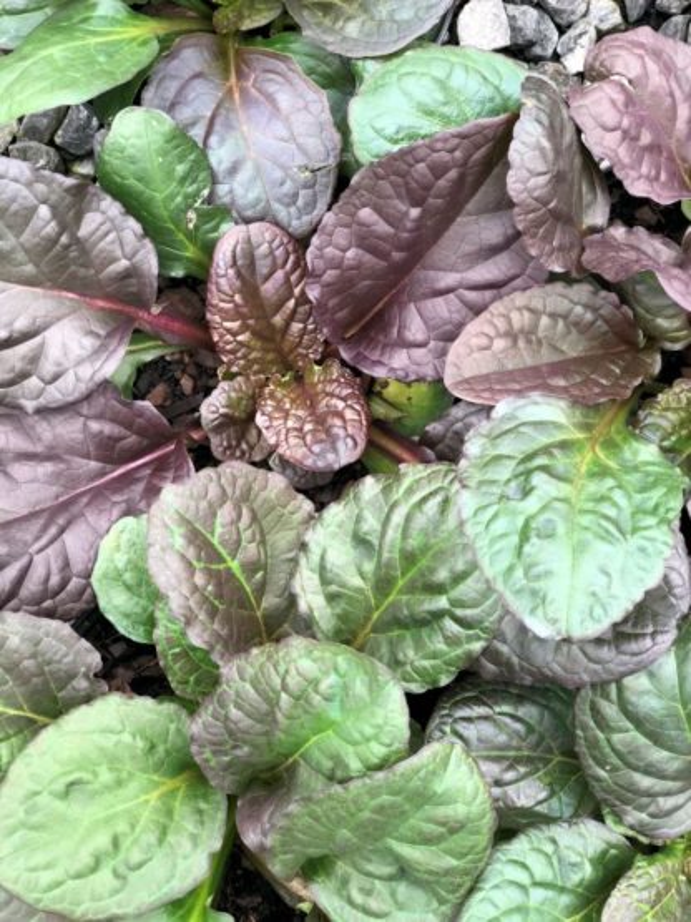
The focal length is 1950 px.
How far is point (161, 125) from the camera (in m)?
0.64
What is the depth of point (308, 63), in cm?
67.2
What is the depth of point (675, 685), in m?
0.61
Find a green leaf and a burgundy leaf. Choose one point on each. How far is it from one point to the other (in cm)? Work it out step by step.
Green leaf: at (567, 512), depth ≈ 59.0 cm
Burgundy leaf: at (417, 251), depth ≈ 63.9 cm
Offset in the image plane ≈ 9.5 cm
Depth offset = 63.9 − 59.0 = 4.9 cm
Total distance = √(offset in the image plane² + depth offset²) = √(9.5² + 4.9²) = 10.7 cm
